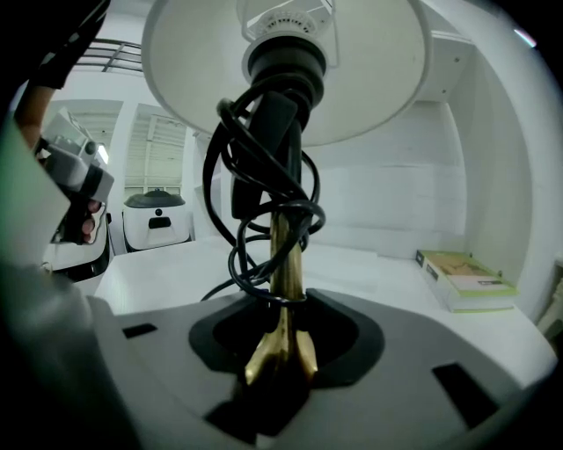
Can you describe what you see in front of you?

I see a lamp with a pale shade and a cord wrapped around its stem, standing in front of my gripper on a white surface, with a box to the right and someone holding a device on the left.

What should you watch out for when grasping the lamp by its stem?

Avoid snagging the loose cord.

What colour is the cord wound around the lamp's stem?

The cord is black.

Depth estimate for the table lamp at (283, 254), please.

~0.081 m

